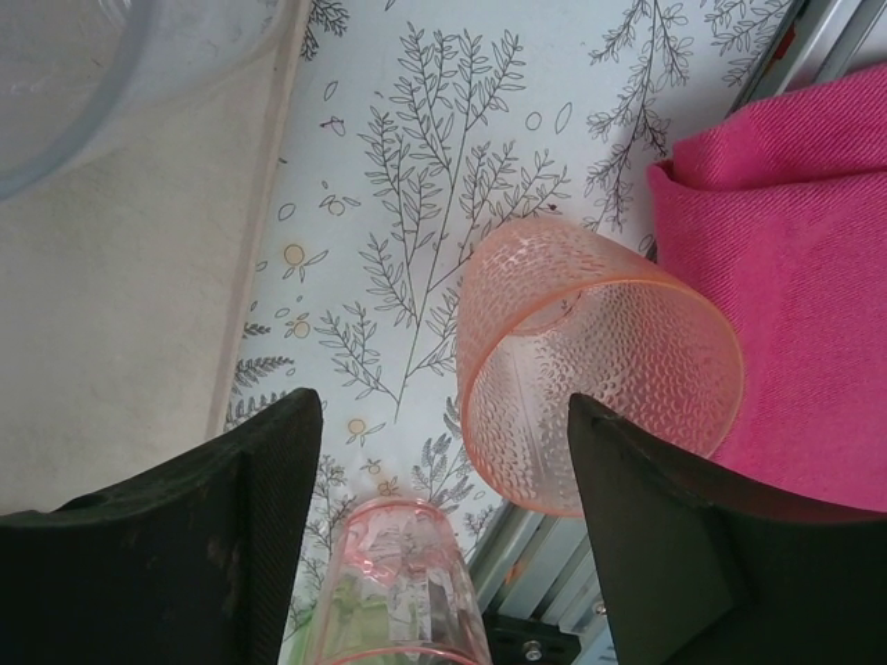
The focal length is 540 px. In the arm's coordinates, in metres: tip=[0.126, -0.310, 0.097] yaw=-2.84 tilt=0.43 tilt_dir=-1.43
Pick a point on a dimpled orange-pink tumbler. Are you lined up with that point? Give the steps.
Dimpled orange-pink tumbler: at (564, 312)
Where the gripper would land: (429, 287)
Gap right in the picture ≈ 0.057 m
Gap up in the picture ≈ -0.010 m
Picture right, in the arm's axes = (cos(yaw), sin(yaw)) = (cos(-2.84), sin(-2.84)) = (-0.955, -0.297)
Picture up, in the arm's axes = (-sin(yaw), cos(yaw)) = (0.297, -0.955)
Move = gap right × picture right + gap up × picture up = 0.057 × (-0.955, -0.297) + (-0.010) × (0.297, -0.955) = (-0.057, -0.007) m
Target = tip + move = (0.126, -0.310) + (-0.057, -0.007) = (0.069, -0.317) m
Length of the move = √((-0.057)² + (-0.007)²) = 0.057 m
Lined up (within 0.02 m)? 0.057 ≥ 0.02, so no
